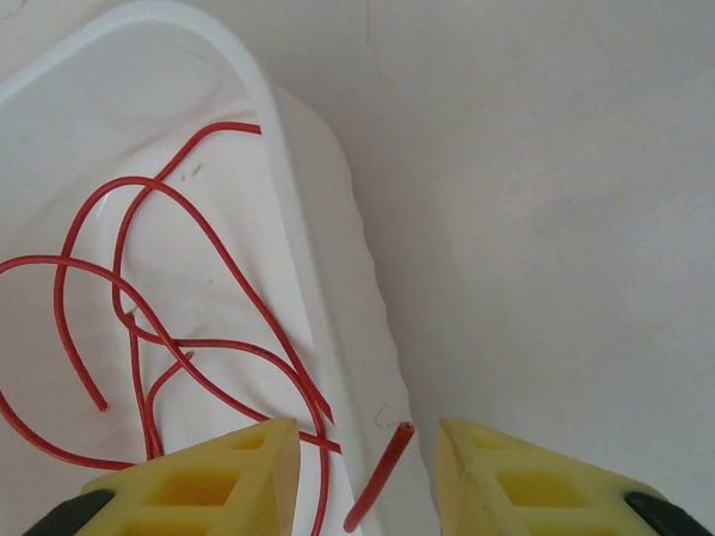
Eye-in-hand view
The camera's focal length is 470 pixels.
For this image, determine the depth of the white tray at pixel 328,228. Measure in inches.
4.9 inches
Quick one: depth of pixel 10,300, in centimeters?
19.3 centimeters
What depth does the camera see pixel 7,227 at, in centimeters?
19.4 centimeters
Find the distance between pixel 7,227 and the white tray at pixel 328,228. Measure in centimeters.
15.3 centimeters
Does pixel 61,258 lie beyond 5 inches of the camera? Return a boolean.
true
